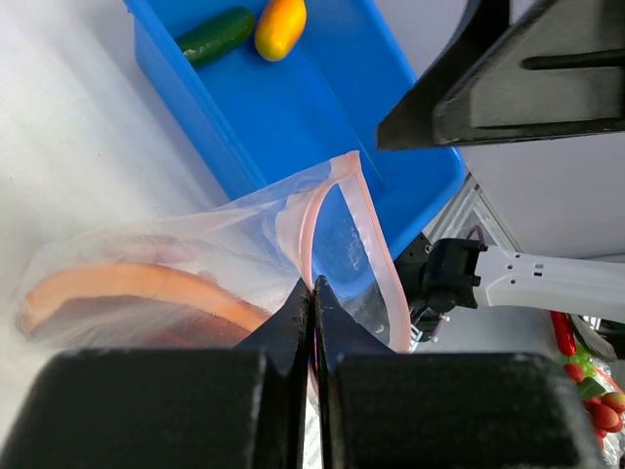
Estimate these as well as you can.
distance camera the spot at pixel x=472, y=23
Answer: About 19.6 centimeters.
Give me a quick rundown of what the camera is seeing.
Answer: A dark gripper is at a clear plastic bag with a pinkish-orange edge, over a white surface. Behind it is a blue bin holding a green and a yellow vegetable-like item. Another robot arm reaches in from the right, with some red produce at the lower right edge.
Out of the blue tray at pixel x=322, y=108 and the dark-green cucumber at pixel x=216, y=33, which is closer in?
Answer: The dark-green cucumber, I think.
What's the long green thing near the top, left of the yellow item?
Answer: It looks like a cucumber.
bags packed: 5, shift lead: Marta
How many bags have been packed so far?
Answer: 5 bags have been packed so far.
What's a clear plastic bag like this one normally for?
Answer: It's normally used to hold and store food or other small items.
